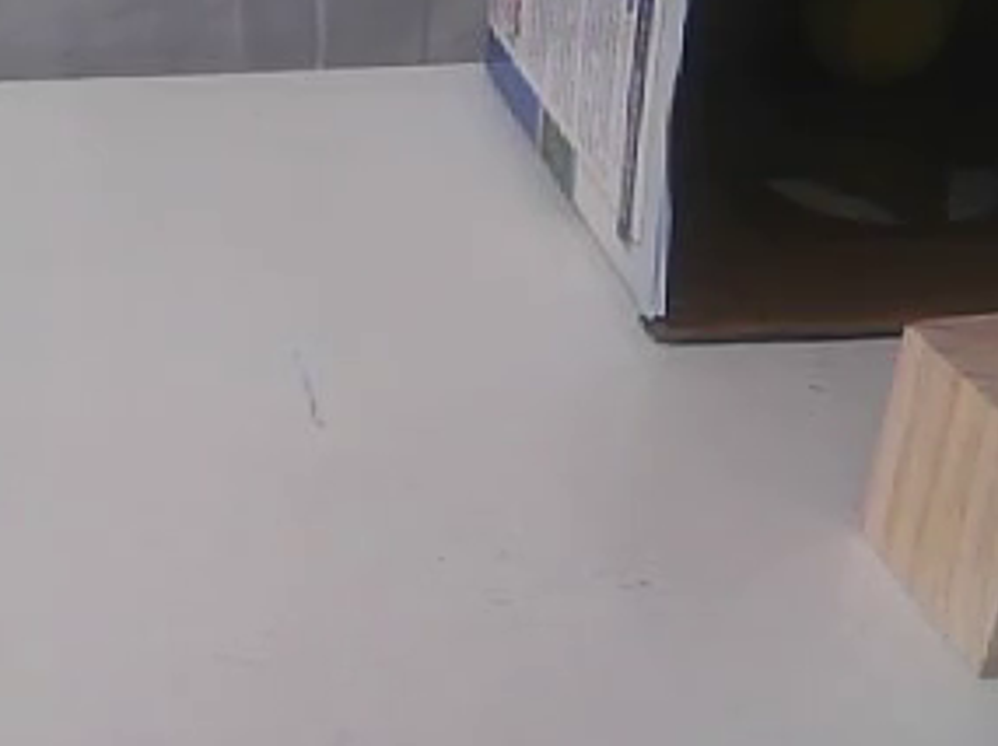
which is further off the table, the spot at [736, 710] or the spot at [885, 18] spot at [885, 18]
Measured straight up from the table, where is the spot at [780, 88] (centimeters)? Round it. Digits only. 8
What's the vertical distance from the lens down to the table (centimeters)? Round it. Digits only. 24
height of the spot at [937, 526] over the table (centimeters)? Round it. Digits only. 2
